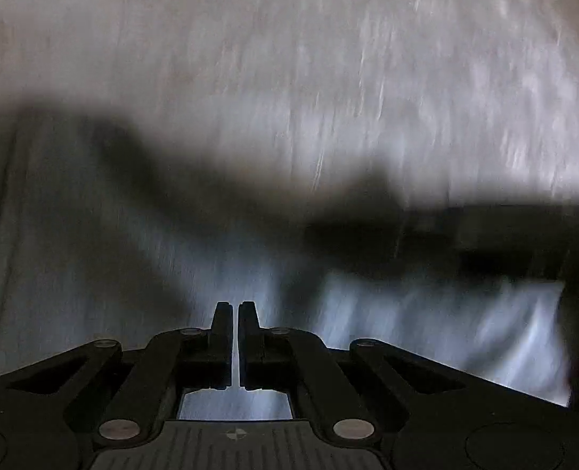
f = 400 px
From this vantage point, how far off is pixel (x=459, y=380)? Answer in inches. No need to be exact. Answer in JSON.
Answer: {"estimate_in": 3}
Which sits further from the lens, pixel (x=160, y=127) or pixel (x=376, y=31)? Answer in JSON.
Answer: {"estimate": "pixel (x=376, y=31)"}
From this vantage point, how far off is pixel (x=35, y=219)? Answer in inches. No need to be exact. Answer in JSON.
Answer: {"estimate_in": 7}
